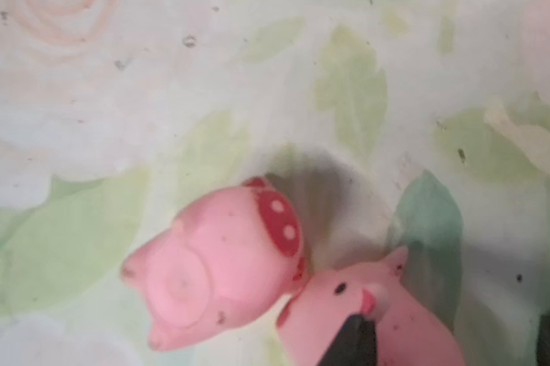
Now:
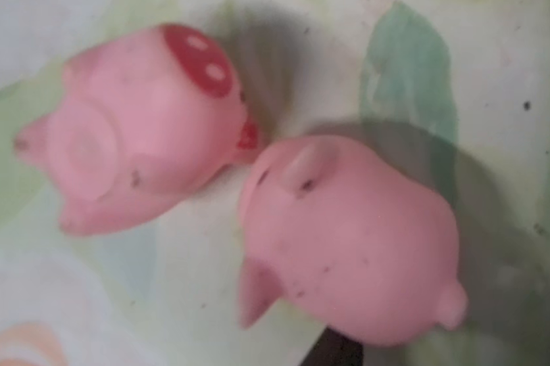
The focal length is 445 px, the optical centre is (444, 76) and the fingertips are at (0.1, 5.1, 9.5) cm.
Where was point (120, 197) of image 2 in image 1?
[202, 326]
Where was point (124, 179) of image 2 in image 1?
[210, 315]
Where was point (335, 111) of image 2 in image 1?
[364, 250]
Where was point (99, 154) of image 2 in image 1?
[191, 290]
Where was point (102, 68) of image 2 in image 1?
[206, 223]
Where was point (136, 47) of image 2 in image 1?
[236, 213]
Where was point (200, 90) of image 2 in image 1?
[279, 252]
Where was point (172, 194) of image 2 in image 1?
[240, 325]
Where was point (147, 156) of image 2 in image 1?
[231, 299]
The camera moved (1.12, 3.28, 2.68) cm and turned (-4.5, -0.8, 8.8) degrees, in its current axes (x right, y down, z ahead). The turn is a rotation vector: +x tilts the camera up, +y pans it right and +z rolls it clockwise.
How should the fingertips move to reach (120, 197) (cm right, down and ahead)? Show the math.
In image 1: (202, 326)
Lens distortion: small
Without the rotation = (202, 326) rotated by (4.5, 0.8, -8.8) degrees = (256, 312)
Disparity in x = 256 − 120 = 136 px
Pixels from centre = 256 − 444 = -188 px
Depth = (focal length × move right − pixels from centre × move ahead) ÷ disparity = (445 × 1.12 − (-188) × 2.68) ÷ 136 = (498.4 − (-503.84)) ÷ 136 = 1002.24 ÷ 136 = 7.4 cm
Right of the camera = (x − centre x) × depth ÷ focal length = (120 − 444) × 7.4 ÷ 445 = -5.4 cm
Down from the camera = (y − centre y) × depth ÷ focal length = (197 − 76) × 7.4 ÷ 445 = 2.0 cm
Offset = (right, down, depth) − fingertips = (-5.4, 2.0, 7.4) − (0.1, 5.1, 9.5) = (-5.5, -3.1, -2.1) cm
If I closed now, would that point be between the fingertips? no
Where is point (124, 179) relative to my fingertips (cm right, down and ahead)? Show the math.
In image 1: (210, 315)
Lens distortion: small
Without the rotation = (210, 315) rotated by (4.5, 0.8, -8.8) degrees = (262, 301)
Disparity in x = 262 − 124 = 138 px
Pixels from centre = 262 − 444 = -182 px
Depth = (focal length × move right − pixels from centre × move ahead) ÷ disparity = (445 × 1.12 − (-182) × 2.68) ÷ 138 = (498.4 − (-487.76)) ÷ 138 = 986.16 ÷ 138 = 7.1 cm
Right of the camera ≈ -5.2 cm
Down from the camera ≈ 1.5 cm
Offset = (right, down, depth) − fingertips = (-5.2, 1.5, 7.1) − (0.1, 5.1, 9.5) = (-5.3, -3.6, -2.4) cm
If I closed now, would that point be between the fingertips? no
